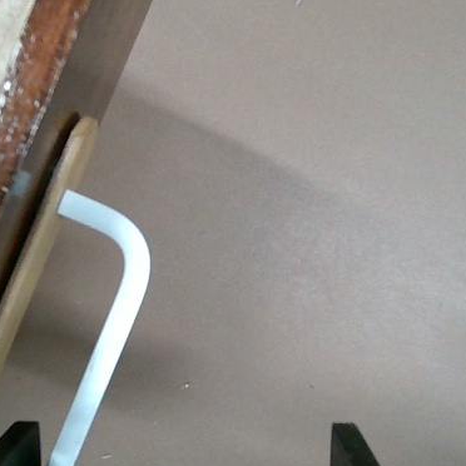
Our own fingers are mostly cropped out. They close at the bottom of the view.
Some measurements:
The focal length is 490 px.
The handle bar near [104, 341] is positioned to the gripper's left.
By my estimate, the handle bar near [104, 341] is 13.5 cm from the camera.
